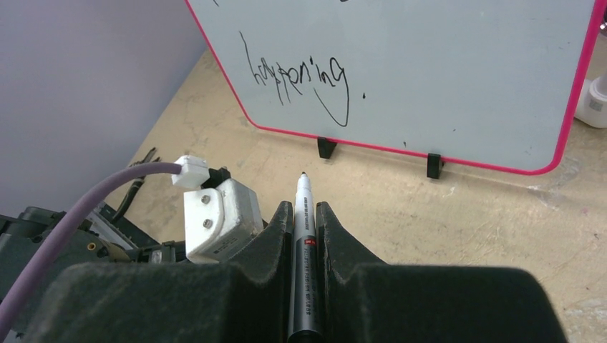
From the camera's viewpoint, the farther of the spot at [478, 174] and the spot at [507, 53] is the spot at [478, 174].
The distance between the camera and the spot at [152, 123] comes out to 740 mm.
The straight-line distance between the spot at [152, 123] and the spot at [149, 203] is 240 mm.
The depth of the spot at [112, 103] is 670 mm.
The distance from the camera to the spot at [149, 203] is 595 mm.
